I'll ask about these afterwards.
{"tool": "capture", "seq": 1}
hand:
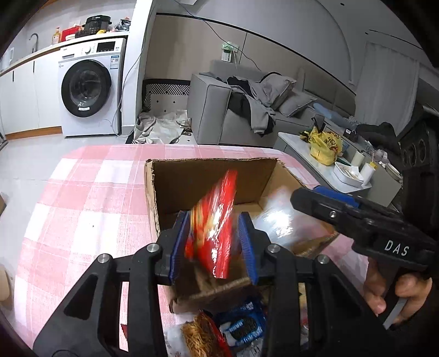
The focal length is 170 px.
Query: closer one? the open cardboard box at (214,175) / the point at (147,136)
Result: open cardboard box at (214,175)
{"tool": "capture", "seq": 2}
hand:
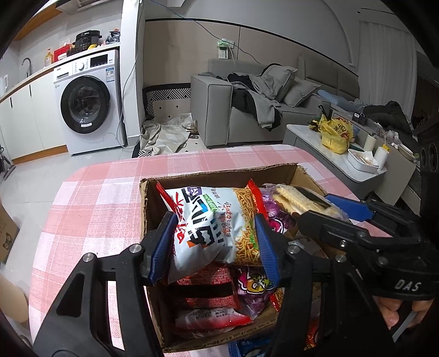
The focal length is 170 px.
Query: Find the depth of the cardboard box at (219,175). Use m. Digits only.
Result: 0.23
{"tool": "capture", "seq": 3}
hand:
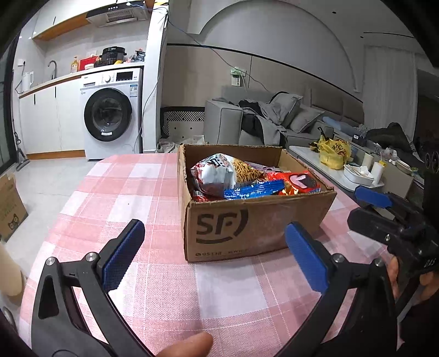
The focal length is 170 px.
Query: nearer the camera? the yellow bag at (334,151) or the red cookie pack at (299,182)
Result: red cookie pack
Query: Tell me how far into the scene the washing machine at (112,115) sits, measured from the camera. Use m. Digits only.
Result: 1.50
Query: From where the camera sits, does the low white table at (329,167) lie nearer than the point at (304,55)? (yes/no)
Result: yes
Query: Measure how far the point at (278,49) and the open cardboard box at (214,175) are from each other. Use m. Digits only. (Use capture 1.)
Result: 3.00
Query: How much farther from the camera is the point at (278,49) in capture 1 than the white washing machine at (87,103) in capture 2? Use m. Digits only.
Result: 0.68
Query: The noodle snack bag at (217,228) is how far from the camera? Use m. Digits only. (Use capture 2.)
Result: 0.10
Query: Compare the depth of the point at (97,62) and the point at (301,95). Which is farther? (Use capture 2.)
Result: point at (301,95)
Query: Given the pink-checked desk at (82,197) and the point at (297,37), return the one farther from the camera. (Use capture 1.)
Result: point at (297,37)
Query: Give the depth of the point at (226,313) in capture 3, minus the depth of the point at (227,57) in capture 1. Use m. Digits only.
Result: -2.04
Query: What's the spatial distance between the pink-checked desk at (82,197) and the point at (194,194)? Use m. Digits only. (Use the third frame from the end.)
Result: 0.28
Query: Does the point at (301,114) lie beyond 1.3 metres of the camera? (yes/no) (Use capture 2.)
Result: yes
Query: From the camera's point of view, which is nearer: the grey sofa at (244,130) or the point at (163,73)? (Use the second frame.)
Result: grey sofa at (244,130)
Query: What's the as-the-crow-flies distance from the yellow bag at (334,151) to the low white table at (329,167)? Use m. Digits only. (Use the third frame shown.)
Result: 0.13
